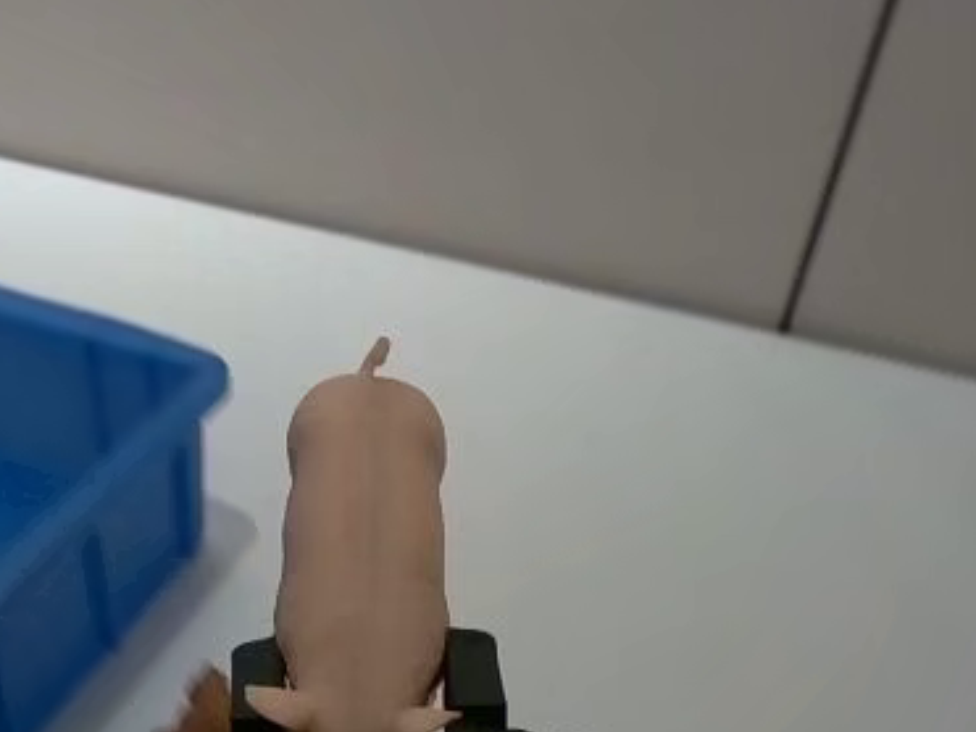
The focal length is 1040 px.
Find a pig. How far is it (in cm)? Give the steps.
Location: (359, 604)
Endpoints: (274, 614), (445, 607)
Span in pixels = √((445 − 274)² + (614 − 607)²) = 171 px
Real span ≈ 2.7 cm
Depth = focal length × real span ÷ span in pixels = 1040 × 2.7 ÷ 171 = 16.4 cm
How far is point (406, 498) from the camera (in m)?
0.171
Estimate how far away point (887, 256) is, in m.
0.464
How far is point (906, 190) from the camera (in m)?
0.447
